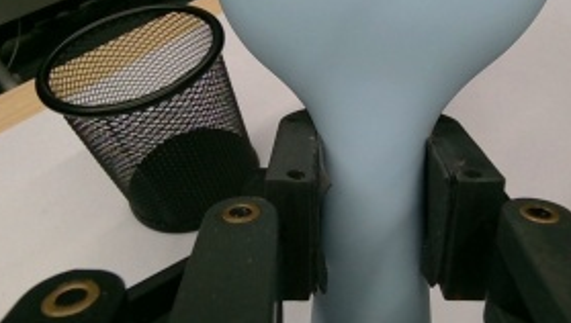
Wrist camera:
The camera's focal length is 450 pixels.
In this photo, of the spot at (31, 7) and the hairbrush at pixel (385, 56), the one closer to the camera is the hairbrush at pixel (385, 56).
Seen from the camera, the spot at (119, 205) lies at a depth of two hundred ninety-three millimetres.
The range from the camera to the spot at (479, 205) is seventy-five millimetres.
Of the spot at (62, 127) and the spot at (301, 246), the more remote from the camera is the spot at (62, 127).
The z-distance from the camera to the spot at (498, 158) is two hundred sixty millimetres.
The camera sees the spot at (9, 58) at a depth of one thousand seven hundred thirty-three millimetres.
